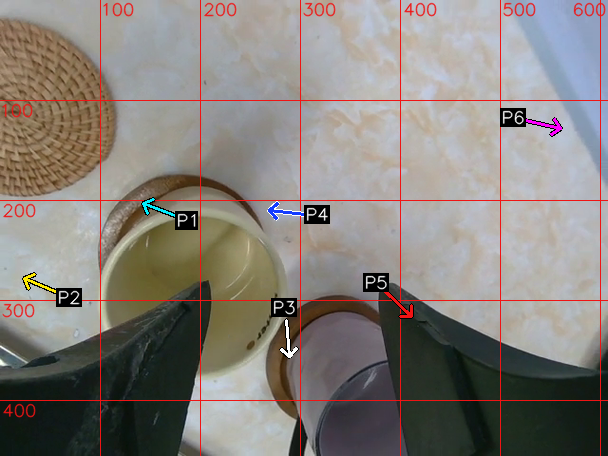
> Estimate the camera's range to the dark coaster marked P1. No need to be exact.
239 mm
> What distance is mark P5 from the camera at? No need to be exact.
103 mm
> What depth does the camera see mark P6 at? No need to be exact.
339 mm
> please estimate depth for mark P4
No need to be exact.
273 mm
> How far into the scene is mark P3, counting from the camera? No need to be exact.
283 mm
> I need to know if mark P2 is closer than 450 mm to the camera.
yes
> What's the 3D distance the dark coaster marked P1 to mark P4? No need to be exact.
85 mm
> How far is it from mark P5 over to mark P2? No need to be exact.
246 mm
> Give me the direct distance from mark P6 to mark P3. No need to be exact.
316 mm
